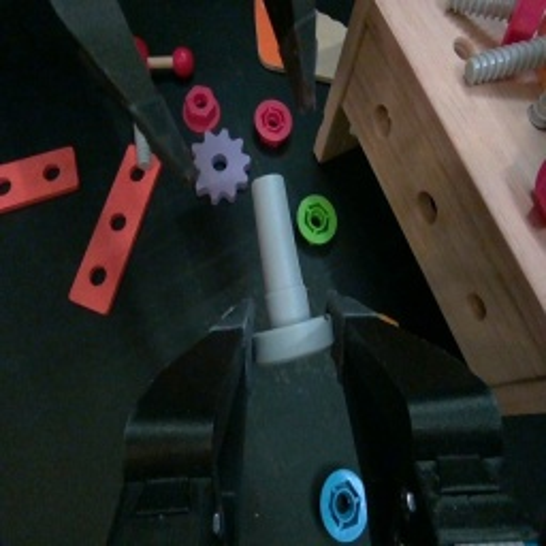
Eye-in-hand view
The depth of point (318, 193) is 29 cm.
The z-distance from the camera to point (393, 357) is 9 cm.
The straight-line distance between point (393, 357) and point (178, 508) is 6 cm.
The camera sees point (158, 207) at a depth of 27 cm.
